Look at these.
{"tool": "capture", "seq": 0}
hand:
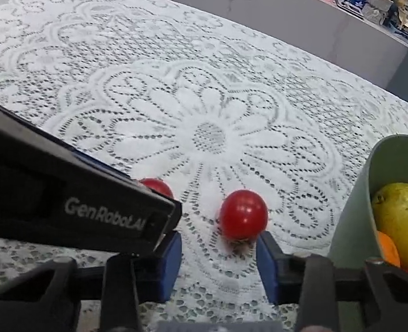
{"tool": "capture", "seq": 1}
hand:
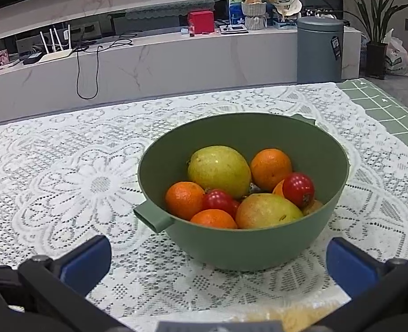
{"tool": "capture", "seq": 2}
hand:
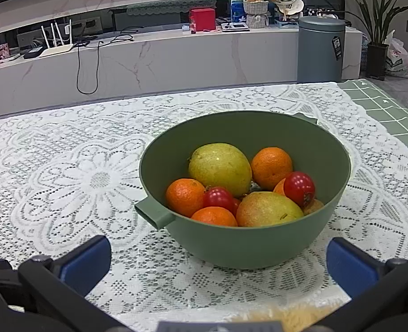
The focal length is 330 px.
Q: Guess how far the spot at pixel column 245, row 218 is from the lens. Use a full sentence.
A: Measured from the camera, the spot at pixel column 245, row 218 is 28.8 centimetres away.
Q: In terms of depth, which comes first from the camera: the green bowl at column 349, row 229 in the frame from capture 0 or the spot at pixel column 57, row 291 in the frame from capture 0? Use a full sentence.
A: When the green bowl at column 349, row 229 in the frame from capture 0 and the spot at pixel column 57, row 291 in the frame from capture 0 are compared by distance to the camera, the closer is the spot at pixel column 57, row 291 in the frame from capture 0.
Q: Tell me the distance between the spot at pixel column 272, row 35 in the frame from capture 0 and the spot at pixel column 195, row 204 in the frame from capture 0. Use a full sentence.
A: Taking depth into account, the spot at pixel column 272, row 35 in the frame from capture 0 and the spot at pixel column 195, row 204 in the frame from capture 0 are 156.0 centimetres apart.
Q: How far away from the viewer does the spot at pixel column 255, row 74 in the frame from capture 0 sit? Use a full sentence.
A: The picture puts the spot at pixel column 255, row 74 in the frame from capture 0 at a depth of 37.9 centimetres.
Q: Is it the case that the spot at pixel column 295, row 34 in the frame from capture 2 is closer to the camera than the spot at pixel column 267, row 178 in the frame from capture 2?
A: no
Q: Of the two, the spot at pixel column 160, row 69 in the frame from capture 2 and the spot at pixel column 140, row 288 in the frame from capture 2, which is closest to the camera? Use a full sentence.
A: Looking at the spot at pixel column 160, row 69 in the frame from capture 2 and the spot at pixel column 140, row 288 in the frame from capture 2, what sits nearer the lens is the spot at pixel column 140, row 288 in the frame from capture 2.
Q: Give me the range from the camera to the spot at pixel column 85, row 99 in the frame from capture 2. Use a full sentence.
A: The scene depth at the spot at pixel column 85, row 99 in the frame from capture 2 is 184.8 centimetres.
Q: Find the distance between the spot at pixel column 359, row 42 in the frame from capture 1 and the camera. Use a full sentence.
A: The camera sees the spot at pixel column 359, row 42 in the frame from capture 1 at a depth of 174.8 centimetres.
